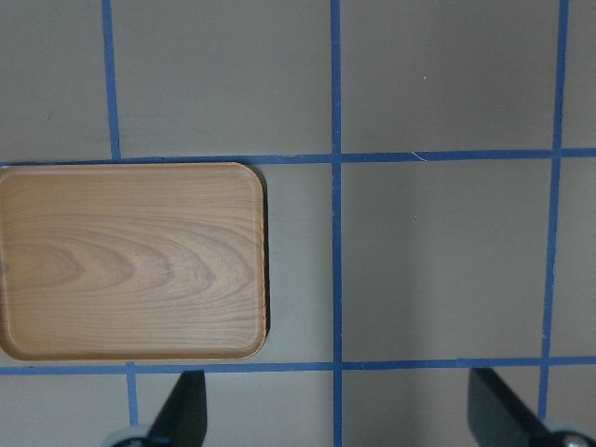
The spot at x=172, y=276 is at a depth of 0.493 metres.
The spot at x=356, y=228 and the spot at x=172, y=276 sit about 0.216 metres from each other.
The distance from the camera to the spot at x=460, y=46 comes out to 0.465 metres.
The spot at x=501, y=238 sits 0.489 metres from the camera.
Seen from the camera, the spot at x=237, y=287 lies at a depth of 0.494 metres.
